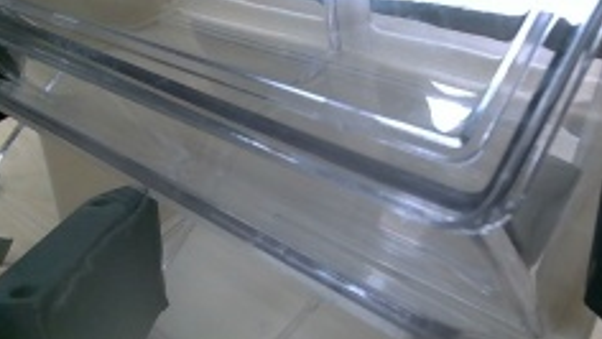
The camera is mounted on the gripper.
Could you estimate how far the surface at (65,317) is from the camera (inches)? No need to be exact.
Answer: 3 in
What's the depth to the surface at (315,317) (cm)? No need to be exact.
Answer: 30 cm
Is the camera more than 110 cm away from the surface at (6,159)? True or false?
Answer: false
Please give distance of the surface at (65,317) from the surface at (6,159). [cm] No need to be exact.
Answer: 46 cm
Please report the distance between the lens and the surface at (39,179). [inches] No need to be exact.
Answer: 18 in
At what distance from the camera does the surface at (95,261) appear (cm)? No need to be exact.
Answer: 8 cm
